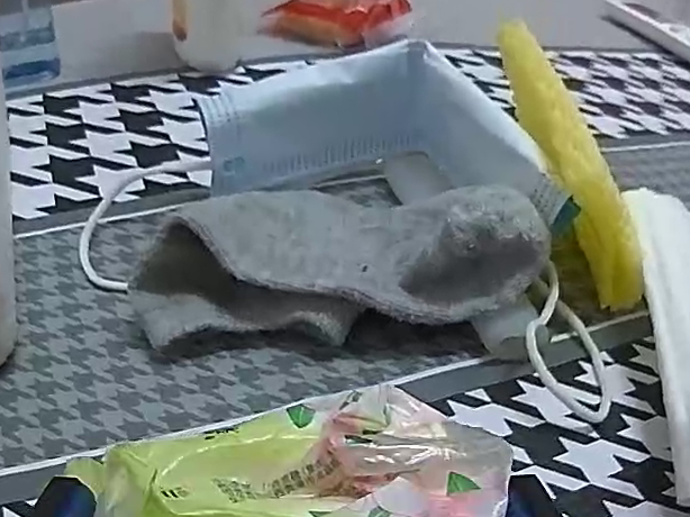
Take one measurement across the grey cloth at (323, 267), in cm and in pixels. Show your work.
Real size ≈ 12.2 cm
Edges: (133, 275), (548, 258)
Size in the image = √((548 − 133)² + (275 − 258)²) = 415 px
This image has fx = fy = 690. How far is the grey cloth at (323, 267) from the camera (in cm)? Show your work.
Depth = focal length × real size / size in the image = 690 × 12.2 / 415 = 20.3 cm
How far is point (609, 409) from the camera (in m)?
0.189
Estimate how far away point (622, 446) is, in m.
0.178
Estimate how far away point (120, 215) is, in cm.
25.1
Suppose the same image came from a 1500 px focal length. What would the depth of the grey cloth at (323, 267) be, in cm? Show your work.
Depth = focal length × real size / size in the image = 1500 × 12.2 / 415 = 44.1 cm
